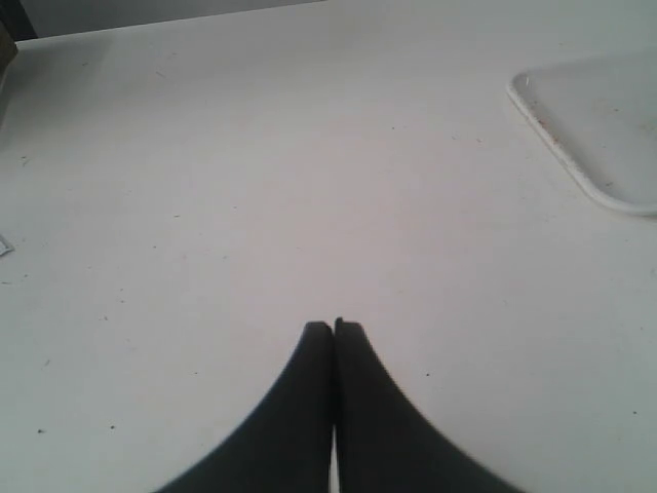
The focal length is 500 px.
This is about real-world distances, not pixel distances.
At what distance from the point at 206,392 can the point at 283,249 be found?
0.10 m

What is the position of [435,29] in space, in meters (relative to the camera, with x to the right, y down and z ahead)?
(0.120, -0.213, 0.557)

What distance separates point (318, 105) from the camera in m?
0.46

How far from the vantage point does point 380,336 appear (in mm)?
268

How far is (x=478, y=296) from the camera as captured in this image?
0.28 metres

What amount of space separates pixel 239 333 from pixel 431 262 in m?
0.12

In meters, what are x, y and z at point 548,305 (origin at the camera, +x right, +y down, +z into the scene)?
(0.119, 0.044, 0.273)

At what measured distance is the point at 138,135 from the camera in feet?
1.48

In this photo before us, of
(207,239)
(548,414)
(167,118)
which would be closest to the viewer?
(548,414)

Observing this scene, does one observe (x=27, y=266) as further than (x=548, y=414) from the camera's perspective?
Yes

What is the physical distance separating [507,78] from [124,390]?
15.77 inches

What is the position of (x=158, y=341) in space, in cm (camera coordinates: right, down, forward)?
(-9.2, 6.5, 27.9)

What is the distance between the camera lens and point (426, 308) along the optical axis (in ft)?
0.91

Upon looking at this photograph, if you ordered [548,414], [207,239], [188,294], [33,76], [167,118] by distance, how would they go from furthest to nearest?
[33,76] > [167,118] > [207,239] > [188,294] > [548,414]

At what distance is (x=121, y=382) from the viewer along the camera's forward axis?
26.2 centimetres

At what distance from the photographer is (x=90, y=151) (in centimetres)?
43.8

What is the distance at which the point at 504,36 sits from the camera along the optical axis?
52.9 cm

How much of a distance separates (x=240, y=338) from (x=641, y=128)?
33.5cm

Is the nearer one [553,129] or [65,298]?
[65,298]

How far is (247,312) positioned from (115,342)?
2.90 inches

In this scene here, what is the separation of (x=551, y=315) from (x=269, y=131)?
0.27 metres

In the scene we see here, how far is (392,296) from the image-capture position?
287 mm
